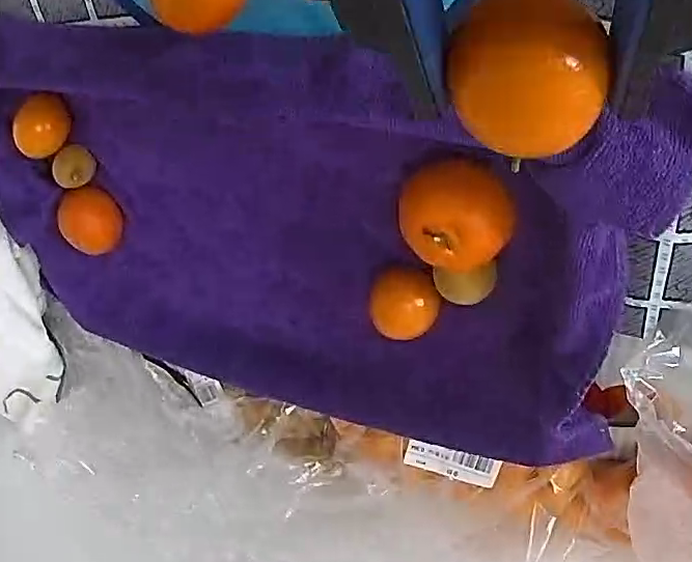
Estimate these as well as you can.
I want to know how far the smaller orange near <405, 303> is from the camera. 27.6 cm
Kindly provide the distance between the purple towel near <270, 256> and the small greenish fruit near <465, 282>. 11.9 cm
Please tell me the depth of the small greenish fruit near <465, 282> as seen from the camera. 25.0 cm
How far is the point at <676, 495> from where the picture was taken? 26.7 cm
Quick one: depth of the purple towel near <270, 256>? 33.0 cm
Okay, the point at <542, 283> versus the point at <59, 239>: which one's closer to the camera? the point at <542, 283>
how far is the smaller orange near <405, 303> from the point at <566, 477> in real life 16.8 cm
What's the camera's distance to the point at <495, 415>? 32.1 cm
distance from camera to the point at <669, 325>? 24.5 cm
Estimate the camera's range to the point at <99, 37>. 26.0 cm
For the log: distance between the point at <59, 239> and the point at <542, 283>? 29.9 cm
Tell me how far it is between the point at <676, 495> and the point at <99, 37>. 34.6 cm
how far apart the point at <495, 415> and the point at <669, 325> 10.9 cm
